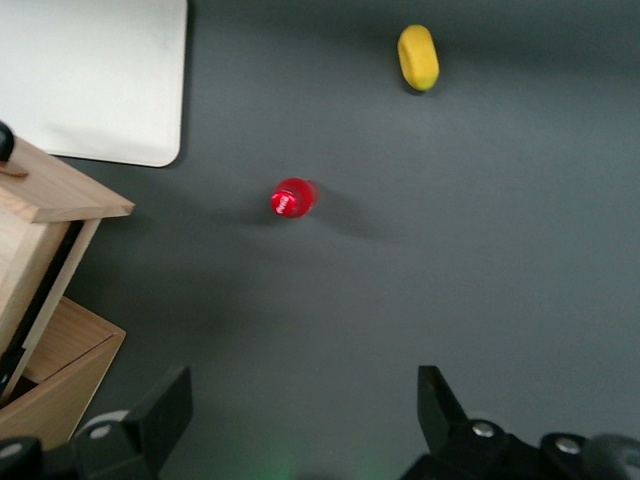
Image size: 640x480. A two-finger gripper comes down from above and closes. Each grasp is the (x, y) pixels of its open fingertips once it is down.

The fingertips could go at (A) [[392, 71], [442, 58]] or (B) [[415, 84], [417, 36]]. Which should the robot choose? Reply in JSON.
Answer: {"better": "A", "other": "too_narrow"}

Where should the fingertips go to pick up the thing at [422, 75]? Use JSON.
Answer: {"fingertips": [[394, 67], [438, 53]]}

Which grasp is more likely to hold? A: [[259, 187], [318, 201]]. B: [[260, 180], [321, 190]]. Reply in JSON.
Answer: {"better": "A", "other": "slips"}

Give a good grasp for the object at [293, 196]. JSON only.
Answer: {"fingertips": [[279, 181], [304, 219]]}

